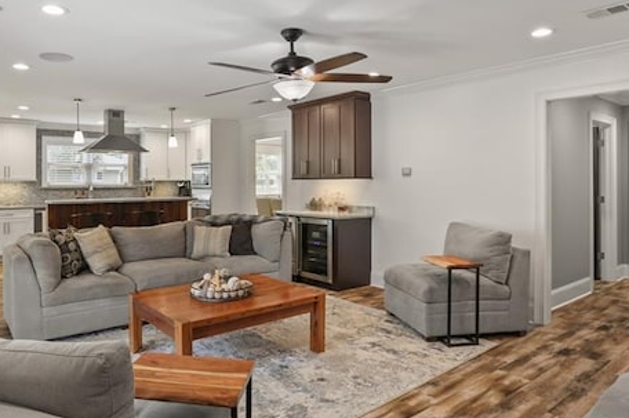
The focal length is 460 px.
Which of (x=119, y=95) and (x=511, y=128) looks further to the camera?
(x=119, y=95)

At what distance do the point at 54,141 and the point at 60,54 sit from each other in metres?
5.23

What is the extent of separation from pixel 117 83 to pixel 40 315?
270 centimetres

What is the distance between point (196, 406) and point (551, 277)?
13.6ft

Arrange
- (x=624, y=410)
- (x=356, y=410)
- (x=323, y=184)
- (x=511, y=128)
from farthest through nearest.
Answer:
1. (x=323, y=184)
2. (x=511, y=128)
3. (x=356, y=410)
4. (x=624, y=410)

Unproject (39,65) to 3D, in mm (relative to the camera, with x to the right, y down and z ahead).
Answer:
(-2651, -1383, 4163)

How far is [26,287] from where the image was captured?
11.8 feet

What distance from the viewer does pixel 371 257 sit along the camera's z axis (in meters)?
6.10

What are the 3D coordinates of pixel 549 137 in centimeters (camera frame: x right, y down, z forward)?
(218, -68, 454)

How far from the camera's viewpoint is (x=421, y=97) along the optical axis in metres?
5.44

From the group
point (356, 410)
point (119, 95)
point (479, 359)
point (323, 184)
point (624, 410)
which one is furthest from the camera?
point (323, 184)

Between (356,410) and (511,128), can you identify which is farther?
(511,128)

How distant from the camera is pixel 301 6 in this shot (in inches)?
115

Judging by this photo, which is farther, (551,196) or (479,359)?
(551,196)

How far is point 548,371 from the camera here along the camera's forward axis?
3460 millimetres

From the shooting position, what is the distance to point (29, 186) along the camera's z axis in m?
8.03

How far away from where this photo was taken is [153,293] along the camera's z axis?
3.56m

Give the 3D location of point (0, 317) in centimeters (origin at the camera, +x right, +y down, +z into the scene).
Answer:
(-310, 108, 431)

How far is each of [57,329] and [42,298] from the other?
0.93 feet

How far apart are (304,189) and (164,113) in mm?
2608

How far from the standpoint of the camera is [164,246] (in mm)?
4793

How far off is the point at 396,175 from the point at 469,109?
1166 millimetres

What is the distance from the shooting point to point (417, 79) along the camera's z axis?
516 cm
